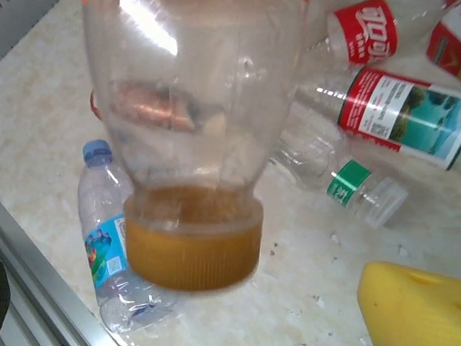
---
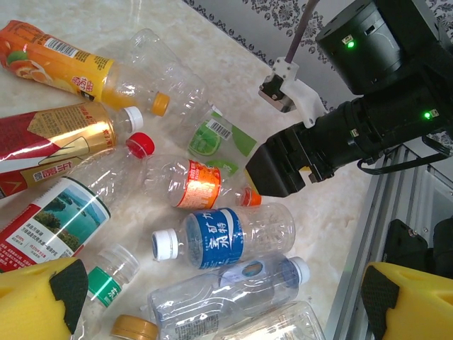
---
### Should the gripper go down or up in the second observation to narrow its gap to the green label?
down

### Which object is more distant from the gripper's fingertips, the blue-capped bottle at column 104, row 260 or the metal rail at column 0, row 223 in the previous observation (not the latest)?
metal rail

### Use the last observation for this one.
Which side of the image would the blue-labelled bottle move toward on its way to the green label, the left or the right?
left

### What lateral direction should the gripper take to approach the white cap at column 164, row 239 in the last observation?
left

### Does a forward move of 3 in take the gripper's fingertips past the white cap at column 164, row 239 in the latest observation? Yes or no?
no

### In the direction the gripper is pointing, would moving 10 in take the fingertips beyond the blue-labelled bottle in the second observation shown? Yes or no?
yes

